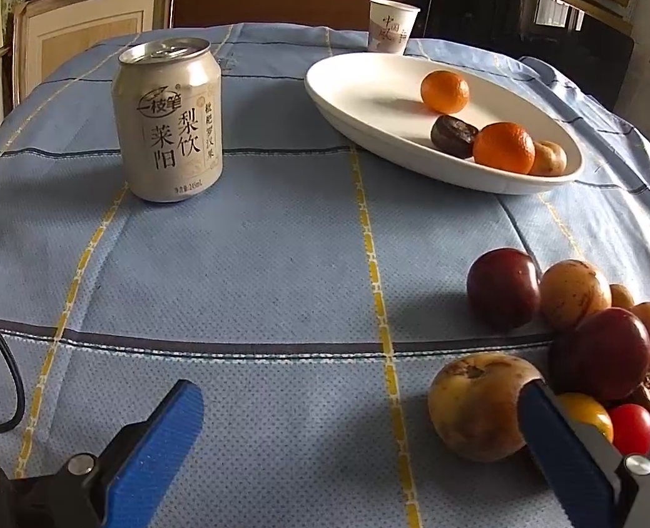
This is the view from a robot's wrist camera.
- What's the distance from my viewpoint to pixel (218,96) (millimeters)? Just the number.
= 203
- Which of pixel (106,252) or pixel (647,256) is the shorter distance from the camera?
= pixel (106,252)
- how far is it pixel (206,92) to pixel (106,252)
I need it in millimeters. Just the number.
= 103
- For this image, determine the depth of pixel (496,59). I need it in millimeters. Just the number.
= 598
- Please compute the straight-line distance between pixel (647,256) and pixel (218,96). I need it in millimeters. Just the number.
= 351
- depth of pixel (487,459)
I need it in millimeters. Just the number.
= 115
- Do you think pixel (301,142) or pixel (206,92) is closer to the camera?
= pixel (206,92)
